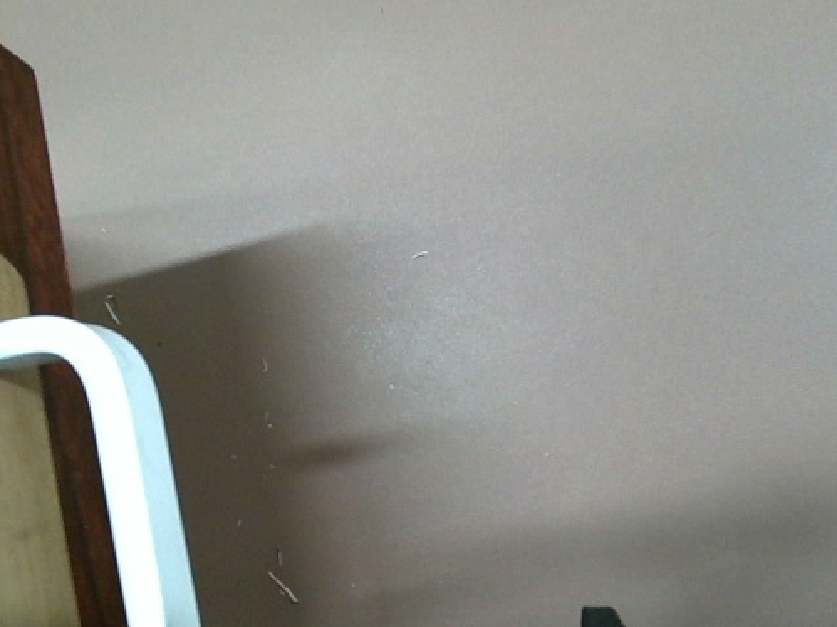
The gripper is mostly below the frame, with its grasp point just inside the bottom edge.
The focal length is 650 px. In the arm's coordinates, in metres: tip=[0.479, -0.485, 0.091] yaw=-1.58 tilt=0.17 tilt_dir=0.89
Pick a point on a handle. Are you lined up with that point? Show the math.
Handle: pixel (114, 374)
Going straight down, the gripper lands at: (439, 535)
Gap right in the image ≈ -0.043 m
Gap up in the image ≈ 0.063 m
Image right, in the arm's axes = (cos(yaw), sin(yaw)) = (cos(-1.58), sin(-1.58)) = (-0.009, -1.000)
Image up, in the arm's axes = (-sin(yaw), cos(yaw)) = (1.000, -0.009)
Move = gap right × image right + gap up × image up = -0.043 × (-0.009, -1.000) + 0.063 × (1.000, -0.009) = (0.063, 0.042) m
Goal = tip + move = (0.479, -0.485) + (0.063, 0.042) = (0.542, -0.443) m
Distance to move = √(0.063² + 0.042²) = 0.076 m
Lined up (within 0.02 m)? 0.076 ≥ 0.02, so no
